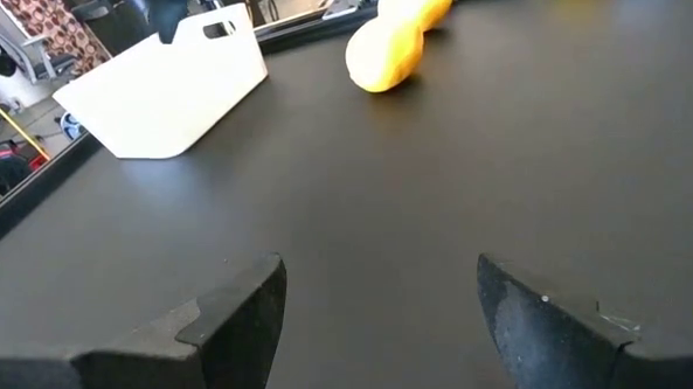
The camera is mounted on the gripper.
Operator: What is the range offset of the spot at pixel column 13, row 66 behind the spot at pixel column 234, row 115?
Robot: Around 117.6 inches.
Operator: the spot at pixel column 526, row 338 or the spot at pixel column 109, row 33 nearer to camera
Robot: The spot at pixel column 526, row 338.
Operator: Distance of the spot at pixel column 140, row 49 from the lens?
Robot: Around 18.0 inches.
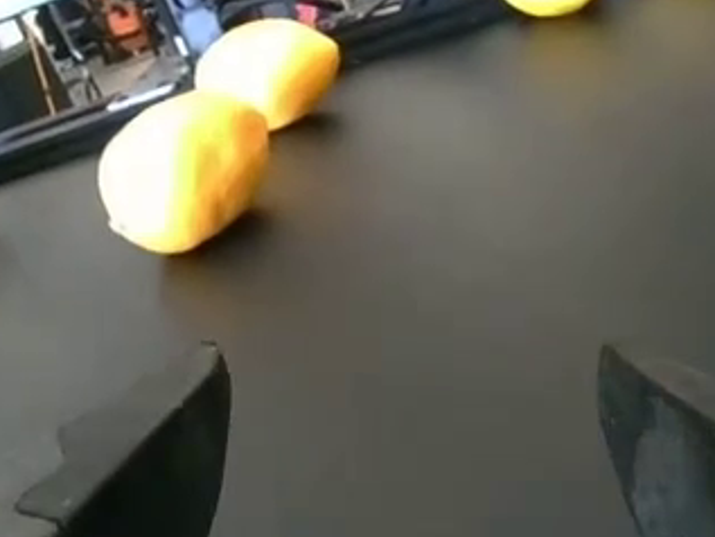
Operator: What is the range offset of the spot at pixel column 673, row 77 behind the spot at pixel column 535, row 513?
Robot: Around 5.8 inches.
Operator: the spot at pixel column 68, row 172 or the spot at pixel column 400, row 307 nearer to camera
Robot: The spot at pixel column 400, row 307.
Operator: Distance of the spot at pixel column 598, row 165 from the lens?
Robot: Around 9.6 inches.
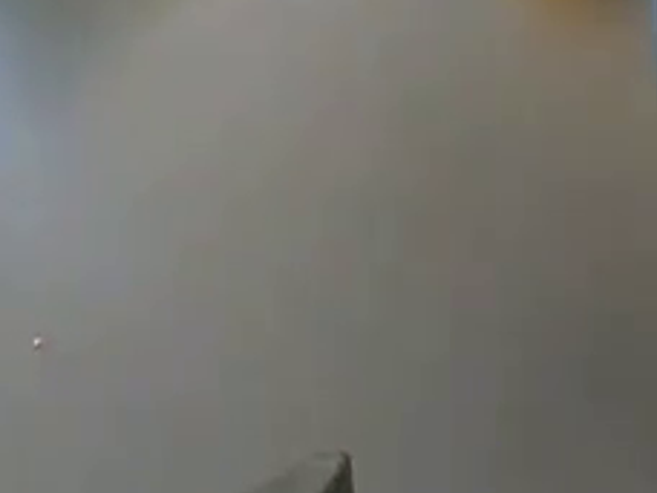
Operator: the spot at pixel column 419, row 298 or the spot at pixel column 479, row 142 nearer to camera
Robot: The spot at pixel column 419, row 298.
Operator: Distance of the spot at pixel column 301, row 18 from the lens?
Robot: Around 11.1 inches.
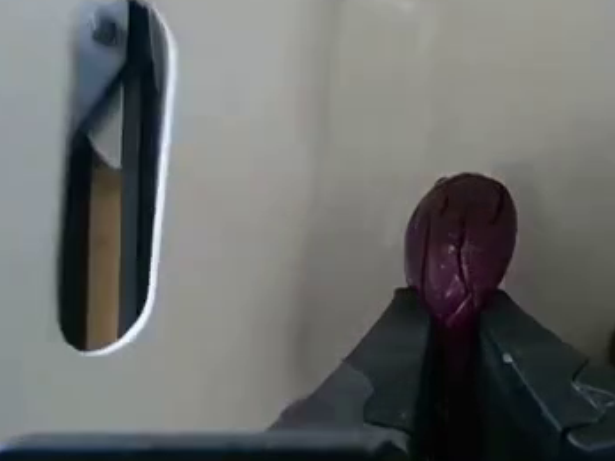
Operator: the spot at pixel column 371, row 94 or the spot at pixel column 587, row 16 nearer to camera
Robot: The spot at pixel column 587, row 16.
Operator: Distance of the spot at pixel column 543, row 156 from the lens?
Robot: Around 4.9 inches.
